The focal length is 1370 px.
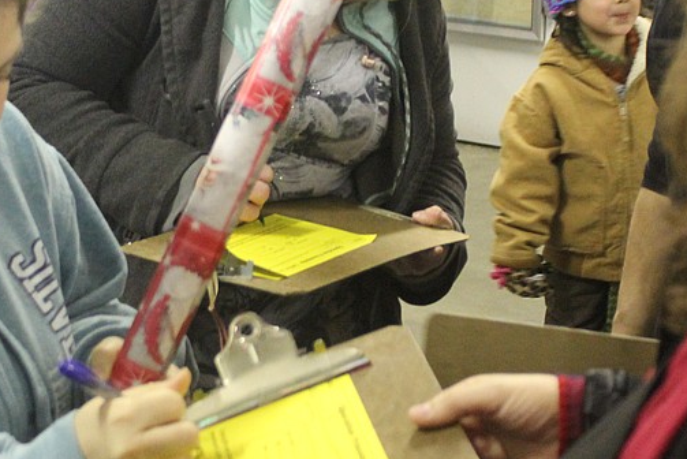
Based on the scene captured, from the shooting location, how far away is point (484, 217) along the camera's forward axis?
494 cm

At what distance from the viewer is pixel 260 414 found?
1.27 m

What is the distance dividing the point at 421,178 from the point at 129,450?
3.53 ft

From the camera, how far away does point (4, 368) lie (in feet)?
4.04

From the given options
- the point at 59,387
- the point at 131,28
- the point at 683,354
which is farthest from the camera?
the point at 131,28

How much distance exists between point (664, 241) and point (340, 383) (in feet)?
1.48

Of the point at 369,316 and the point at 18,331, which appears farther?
the point at 369,316

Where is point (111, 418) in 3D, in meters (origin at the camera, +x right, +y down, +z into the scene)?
(-0.19, 0.15, 1.10)

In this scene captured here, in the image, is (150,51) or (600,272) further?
(600,272)

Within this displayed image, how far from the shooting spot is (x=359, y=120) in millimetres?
1919

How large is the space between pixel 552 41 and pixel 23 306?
1.85 metres

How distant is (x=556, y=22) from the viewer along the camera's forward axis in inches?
117

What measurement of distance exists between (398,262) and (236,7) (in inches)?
16.8

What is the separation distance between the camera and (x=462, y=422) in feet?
4.12

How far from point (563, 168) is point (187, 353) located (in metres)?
1.41

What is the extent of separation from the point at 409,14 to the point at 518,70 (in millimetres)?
3558

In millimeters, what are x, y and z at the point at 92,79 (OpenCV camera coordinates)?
(-352, -209, 1904)

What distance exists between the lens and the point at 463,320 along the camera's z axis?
1477mm

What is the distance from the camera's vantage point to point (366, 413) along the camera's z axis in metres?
1.25

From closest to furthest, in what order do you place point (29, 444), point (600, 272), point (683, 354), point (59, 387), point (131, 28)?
point (683, 354) → point (29, 444) → point (59, 387) → point (131, 28) → point (600, 272)

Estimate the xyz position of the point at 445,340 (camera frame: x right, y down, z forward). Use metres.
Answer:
(0.11, 0.12, 1.49)

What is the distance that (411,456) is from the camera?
3.93ft

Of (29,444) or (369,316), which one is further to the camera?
(369,316)
